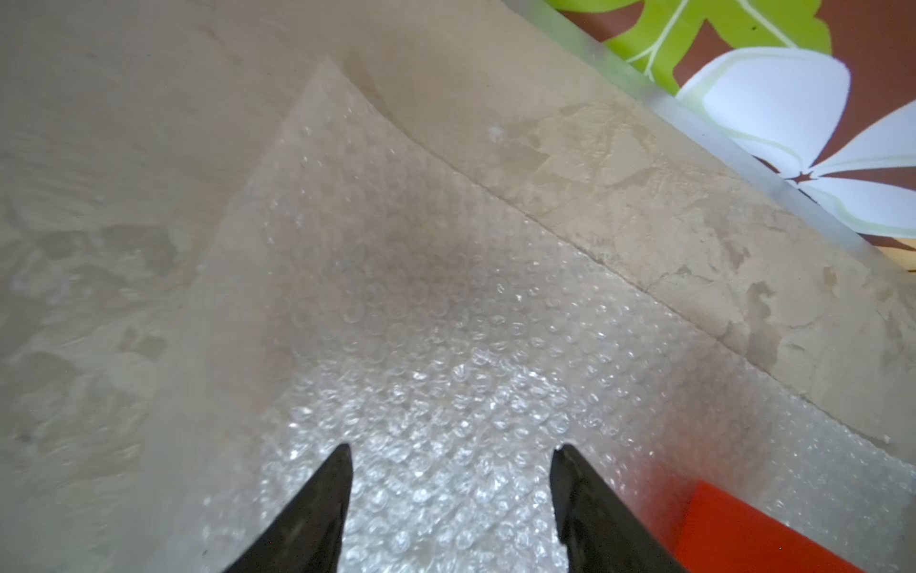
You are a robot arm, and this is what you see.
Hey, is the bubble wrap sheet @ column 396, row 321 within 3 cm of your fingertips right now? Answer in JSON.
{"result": false}

